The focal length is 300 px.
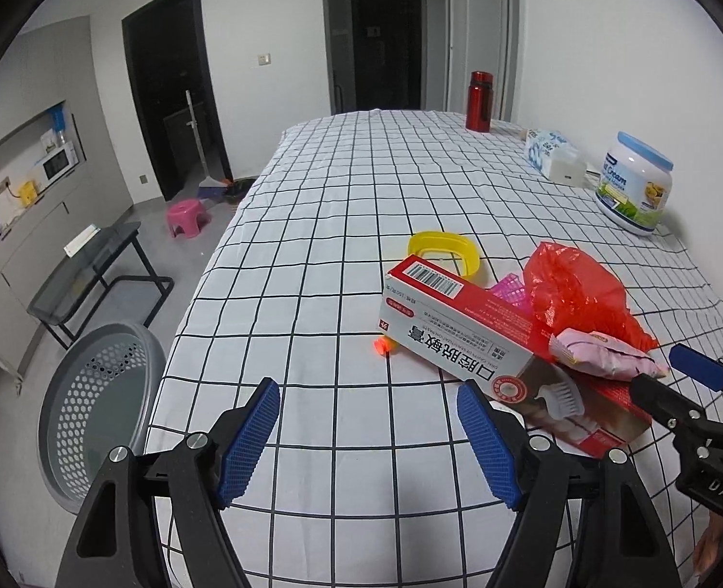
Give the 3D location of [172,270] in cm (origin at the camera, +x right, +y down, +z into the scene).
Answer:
(-115.7, -15.2, 154.8)

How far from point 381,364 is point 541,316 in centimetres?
12.2

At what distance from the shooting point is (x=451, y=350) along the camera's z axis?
0.595 feet

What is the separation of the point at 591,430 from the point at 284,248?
0.338 m

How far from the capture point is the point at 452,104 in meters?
1.915

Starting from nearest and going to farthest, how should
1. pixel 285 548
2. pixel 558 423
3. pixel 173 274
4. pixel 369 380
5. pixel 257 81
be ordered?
1. pixel 285 548
2. pixel 558 423
3. pixel 369 380
4. pixel 173 274
5. pixel 257 81

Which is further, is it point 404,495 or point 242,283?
point 242,283

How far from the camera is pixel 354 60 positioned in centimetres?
260.2

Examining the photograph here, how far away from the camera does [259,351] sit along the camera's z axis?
9.09 inches

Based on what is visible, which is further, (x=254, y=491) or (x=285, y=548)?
(x=254, y=491)

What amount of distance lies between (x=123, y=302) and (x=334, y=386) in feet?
6.070

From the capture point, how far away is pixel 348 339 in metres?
0.236

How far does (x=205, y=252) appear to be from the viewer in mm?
1645

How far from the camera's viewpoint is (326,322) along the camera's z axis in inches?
9.86

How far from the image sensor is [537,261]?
0.653 feet

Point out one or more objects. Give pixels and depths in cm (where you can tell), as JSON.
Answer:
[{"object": "toothpaste box", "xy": [470, 339], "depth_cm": 16.8}, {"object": "grey bin", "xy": [98, 412]}]

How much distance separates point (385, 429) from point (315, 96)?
7.466 feet

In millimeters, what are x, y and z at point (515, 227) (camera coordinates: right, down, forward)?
(200, -89, 343)
